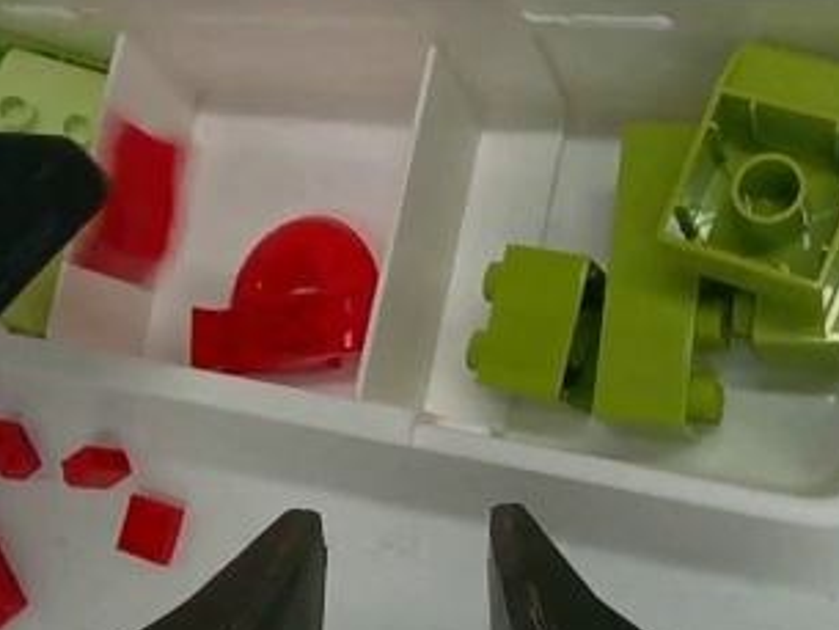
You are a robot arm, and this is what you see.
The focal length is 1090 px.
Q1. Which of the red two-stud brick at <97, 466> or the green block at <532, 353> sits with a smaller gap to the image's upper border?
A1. The green block.

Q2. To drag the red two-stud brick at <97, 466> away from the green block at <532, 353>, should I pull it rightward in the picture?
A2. No.

